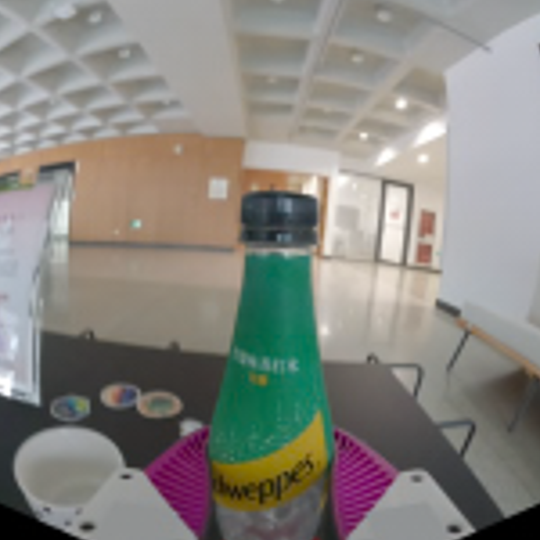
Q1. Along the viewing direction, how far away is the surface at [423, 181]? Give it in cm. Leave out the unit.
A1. 692.2

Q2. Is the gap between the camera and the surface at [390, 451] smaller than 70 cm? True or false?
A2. True.

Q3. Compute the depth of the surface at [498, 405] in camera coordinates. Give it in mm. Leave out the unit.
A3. 1107

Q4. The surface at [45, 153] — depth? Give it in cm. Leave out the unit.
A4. 683.8

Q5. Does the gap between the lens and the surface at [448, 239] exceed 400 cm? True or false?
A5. False.

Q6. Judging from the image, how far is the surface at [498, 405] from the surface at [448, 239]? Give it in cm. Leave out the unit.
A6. 233.8

